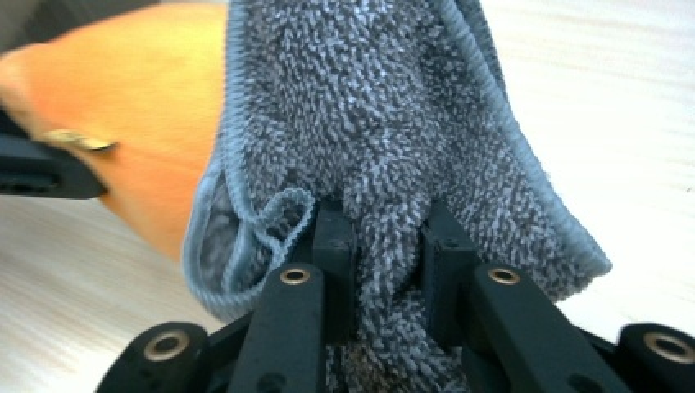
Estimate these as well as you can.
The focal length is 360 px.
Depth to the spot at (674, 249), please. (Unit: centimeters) 16.9 cm
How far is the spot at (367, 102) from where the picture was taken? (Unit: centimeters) 8.4 cm
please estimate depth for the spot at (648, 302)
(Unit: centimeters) 15.7 cm
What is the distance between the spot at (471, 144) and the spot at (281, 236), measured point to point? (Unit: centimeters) 5.6 cm
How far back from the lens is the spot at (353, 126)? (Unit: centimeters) 8.4 cm
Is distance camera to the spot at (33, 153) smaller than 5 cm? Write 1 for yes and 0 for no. 0
